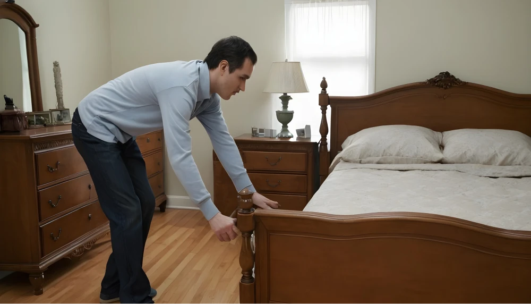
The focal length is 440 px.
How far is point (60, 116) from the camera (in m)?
2.980
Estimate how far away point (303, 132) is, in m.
3.544
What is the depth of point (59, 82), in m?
3.119
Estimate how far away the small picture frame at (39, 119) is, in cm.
279.7
